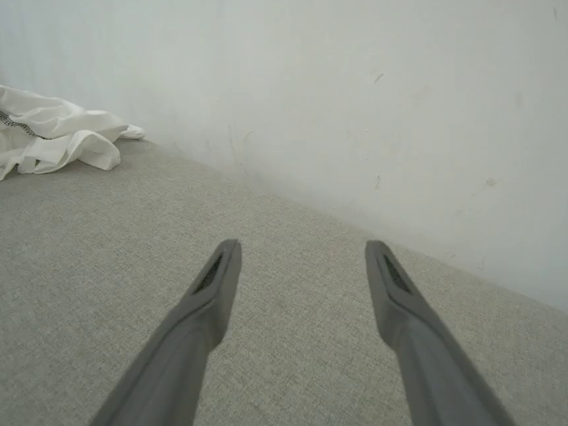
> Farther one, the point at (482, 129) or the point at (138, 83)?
the point at (138, 83)
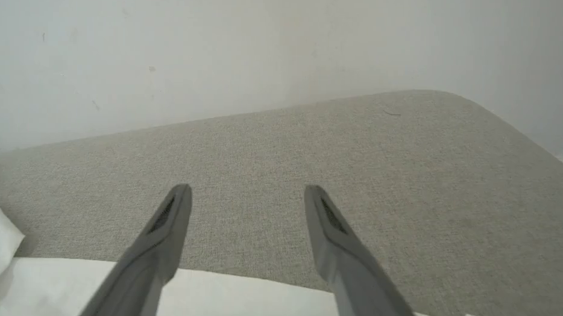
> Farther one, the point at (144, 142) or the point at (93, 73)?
the point at (93, 73)
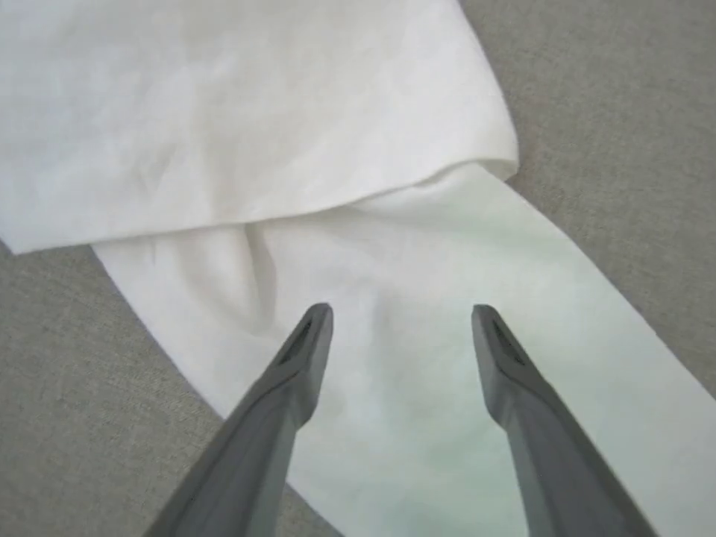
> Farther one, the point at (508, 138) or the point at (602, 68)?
the point at (602, 68)
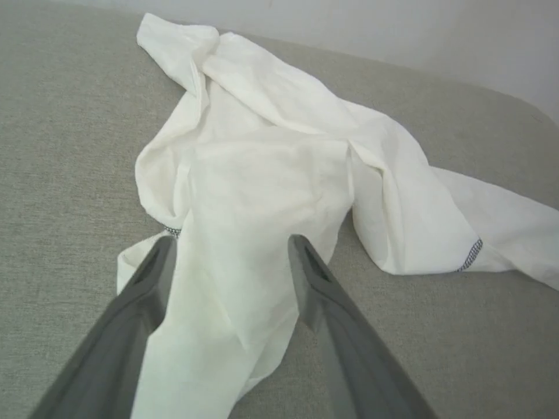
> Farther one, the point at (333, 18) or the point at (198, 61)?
the point at (333, 18)
